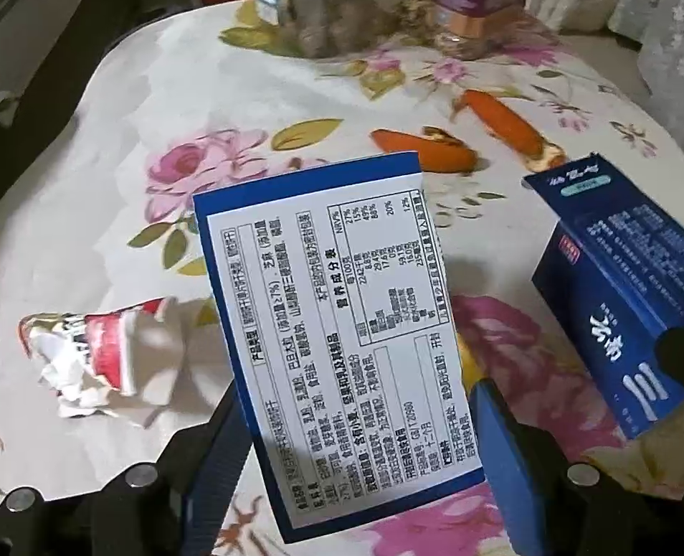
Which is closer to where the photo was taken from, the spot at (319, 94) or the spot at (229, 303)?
the spot at (229, 303)

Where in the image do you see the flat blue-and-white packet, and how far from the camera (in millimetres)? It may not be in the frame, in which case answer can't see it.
(337, 336), 103 millimeters

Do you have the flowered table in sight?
yes

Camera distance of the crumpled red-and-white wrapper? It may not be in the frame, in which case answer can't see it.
169 millimeters

